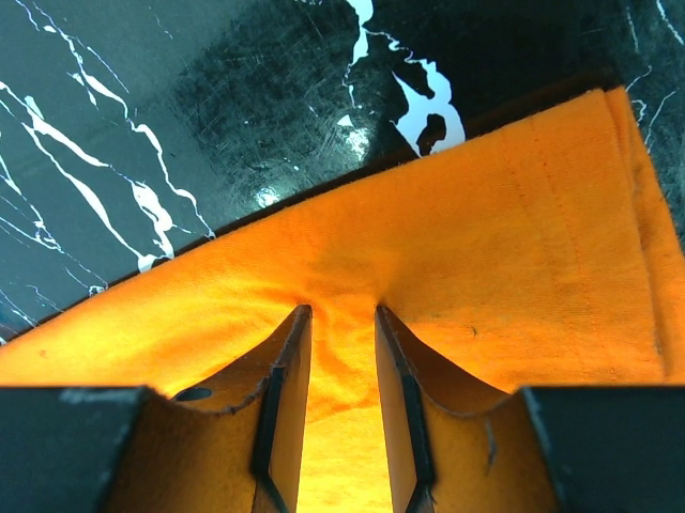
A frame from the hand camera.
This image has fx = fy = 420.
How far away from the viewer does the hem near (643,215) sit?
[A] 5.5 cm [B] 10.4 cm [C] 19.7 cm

[B]

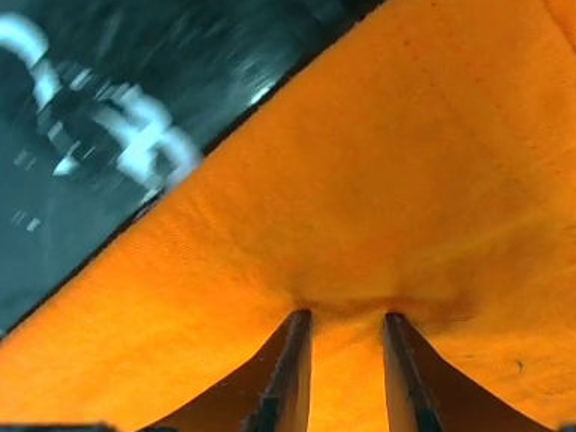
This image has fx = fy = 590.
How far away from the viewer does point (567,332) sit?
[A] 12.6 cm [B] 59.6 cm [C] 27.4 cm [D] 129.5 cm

[A]

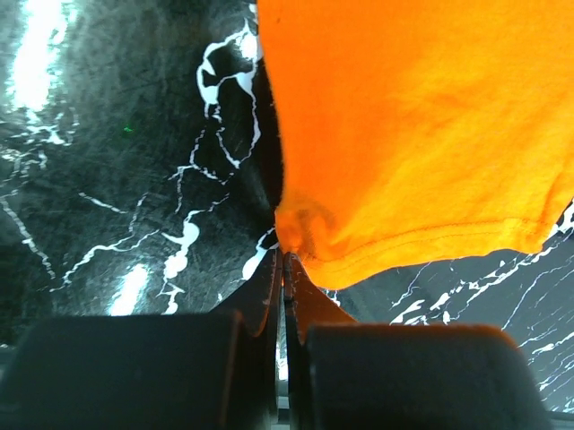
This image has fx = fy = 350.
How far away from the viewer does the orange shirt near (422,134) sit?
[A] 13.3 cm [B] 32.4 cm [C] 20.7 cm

[A]

